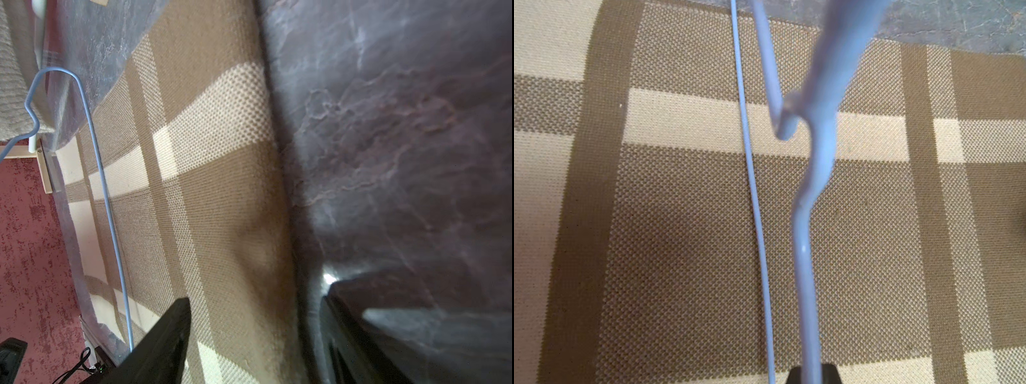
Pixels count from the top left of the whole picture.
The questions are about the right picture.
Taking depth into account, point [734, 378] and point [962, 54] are 25.9 cm apart.
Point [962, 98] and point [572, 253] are 26.0 cm apart.
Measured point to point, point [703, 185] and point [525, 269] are 8.7 cm apart.
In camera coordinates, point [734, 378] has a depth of 17.4 cm.
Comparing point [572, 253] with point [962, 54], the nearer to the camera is point [572, 253].
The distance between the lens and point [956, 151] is 22.1 cm.
